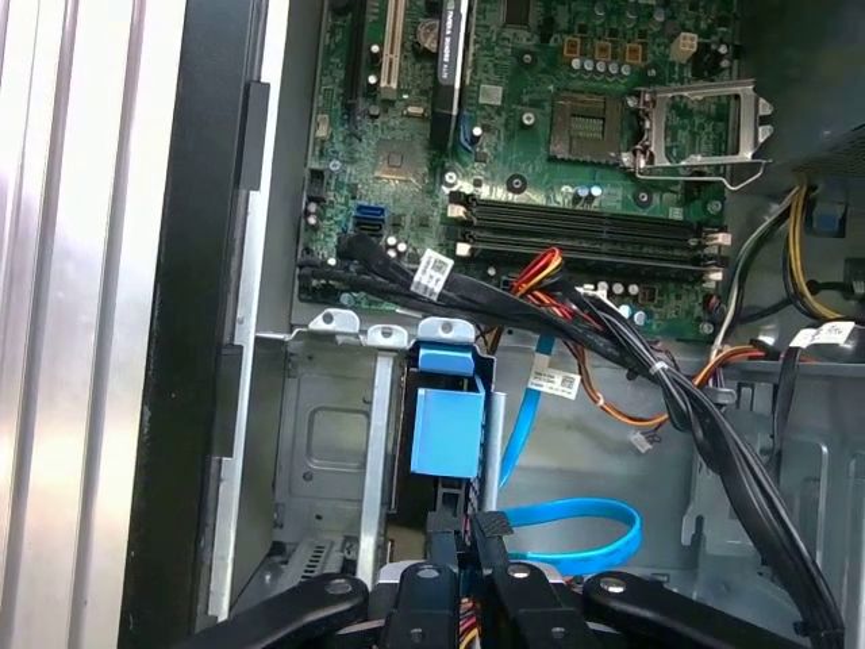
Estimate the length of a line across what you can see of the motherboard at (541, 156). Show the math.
Real size ≈ 22.8 cm
Edges: (312, 139), (709, 169)
Size in pixels = √((709 − 312)² + (169 − 139)²) = 398 px
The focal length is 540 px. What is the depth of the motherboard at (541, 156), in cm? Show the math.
Distance = focal length × real size ÷ size in pixels = 540 × 22.8 ÷ 398 = 30.9 cm
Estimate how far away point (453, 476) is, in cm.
16.5
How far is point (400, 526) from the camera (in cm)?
16.7
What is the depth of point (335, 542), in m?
0.30
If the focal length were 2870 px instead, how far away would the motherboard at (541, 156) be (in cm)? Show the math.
Distance = focal length × real size ÷ size in pixels = 2870 × 22.8 ÷ 398 = 164.4 cm
